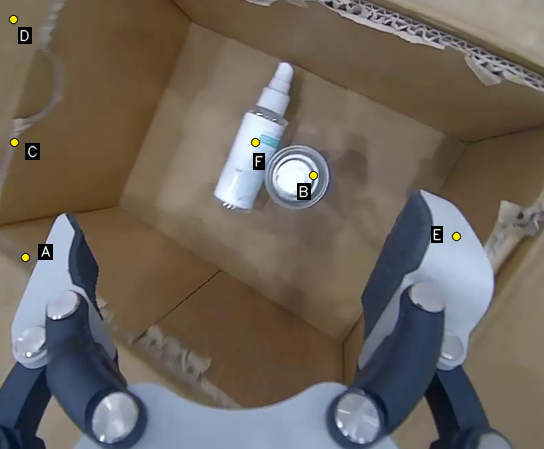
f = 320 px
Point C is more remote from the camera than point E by 122 mm.
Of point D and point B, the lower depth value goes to point D.
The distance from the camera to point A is 221 mm.
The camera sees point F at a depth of 286 mm.
